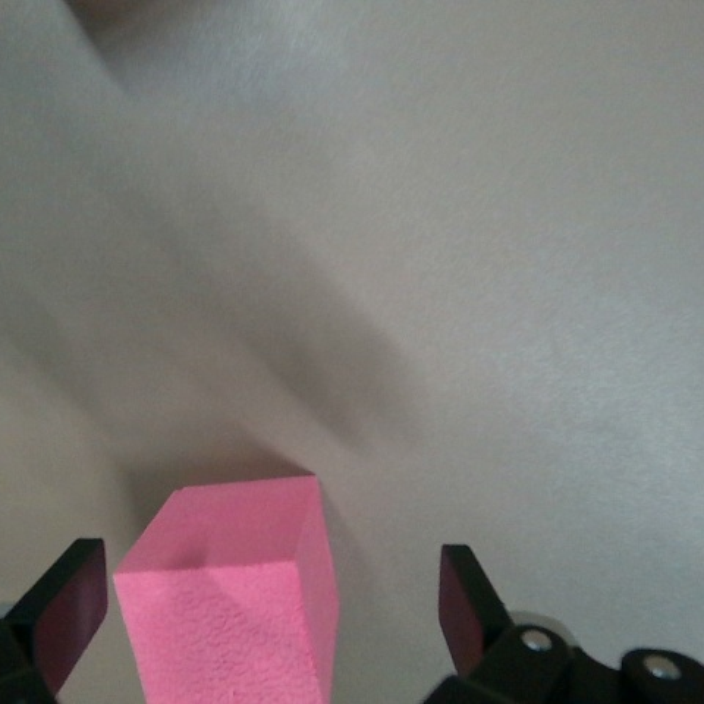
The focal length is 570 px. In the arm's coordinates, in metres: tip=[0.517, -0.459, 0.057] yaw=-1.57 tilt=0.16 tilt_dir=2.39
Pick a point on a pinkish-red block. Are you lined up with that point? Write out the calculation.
Pinkish-red block: pixel (232, 602)
Where the gripper would land: (279, 555)
Error right in the picture ≈ -0.014 m
Error up in the picture ≈ -0.013 m
Picture right, in the arm's axes = (cos(yaw), sin(yaw)) = (cos(-1.57), sin(-1.57)) = (0.001, -1.000)
Picture up, in the arm's axes = (-sin(yaw), cos(yaw)) = (1.000, 0.001)
Move = error right * picture right + error up * picture up = -0.014 * (0.001, -1.000) + (-0.013) * (1.000, 0.001) = (-0.013, 0.014) m
Goal = tip + move = (0.517, -0.459) + (-0.013, 0.014) = (0.504, -0.445) m
Distance to move = sqrt((-0.013)^2 + 0.014^2) = 0.019 m
Lined up (within 0.02 m)? 0.019 < 0.02, so yes
